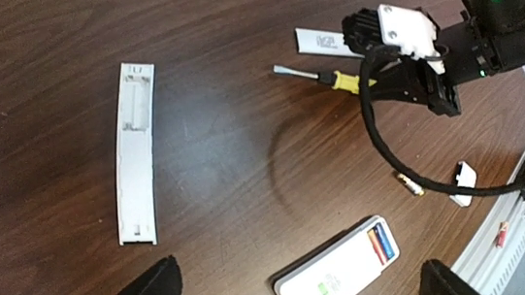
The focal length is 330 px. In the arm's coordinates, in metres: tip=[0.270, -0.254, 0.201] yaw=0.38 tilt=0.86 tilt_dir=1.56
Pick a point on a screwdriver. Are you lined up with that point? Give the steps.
Screwdriver: pixel (339, 81)
Spot straight below the gripper: (208, 242)
Error right in the image: about 0.120 m
Error up in the image: about 0.164 m
Image right, in the arm's axes = (cos(yaw), sin(yaw)) = (cos(0.38), sin(0.38)) = (0.929, 0.371)
Image up, in the arm's axes = (-sin(yaw), cos(yaw)) = (-0.371, 0.929)
Move = error right * image right + error up * image up = 0.120 * (0.929, 0.371) + 0.164 * (-0.371, 0.929) = (0.051, 0.197) m
New position = tip + move = (0.270, -0.254) + (0.051, 0.197) = (0.321, -0.057) m
Distance to move = sqrt(0.051^2 + 0.197^2) = 0.203 m
Lined up (within 0.02 m)? 0.203 >= 0.02, so no
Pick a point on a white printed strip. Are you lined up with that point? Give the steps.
White printed strip: pixel (134, 147)
Spot straight below the gripper: (208, 242)
Error right in the image: about -0.069 m
Error up in the image: about 0.072 m
Image right, in the arm's axes = (cos(yaw), sin(yaw)) = (cos(0.38), sin(0.38)) = (0.929, 0.371)
Image up, in the arm's axes = (-sin(yaw), cos(yaw)) = (-0.371, 0.929)
Move = error right * image right + error up * image up = -0.069 * (0.929, 0.371) + 0.072 * (-0.371, 0.929) = (-0.091, 0.041) m
New position = tip + move = (0.270, -0.254) + (-0.091, 0.041) = (0.179, -0.213) m
Distance to move = sqrt((-0.091)^2 + 0.041^2) = 0.100 m
Lined up (within 0.02 m)? 0.100 >= 0.02, so no
